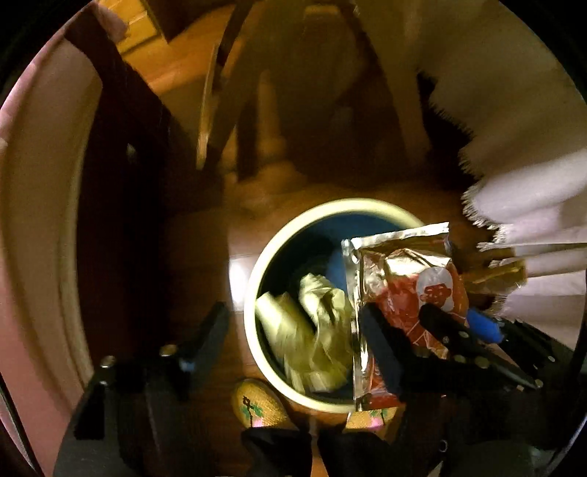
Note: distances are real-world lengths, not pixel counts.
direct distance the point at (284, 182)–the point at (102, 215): 389 mm
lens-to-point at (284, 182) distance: 488 mm
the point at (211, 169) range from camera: 499 mm
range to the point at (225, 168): 498 mm
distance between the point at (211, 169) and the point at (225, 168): 37 mm
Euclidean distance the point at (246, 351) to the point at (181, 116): 661 mm
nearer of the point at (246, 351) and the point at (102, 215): The point at (102, 215)
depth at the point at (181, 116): 526 mm
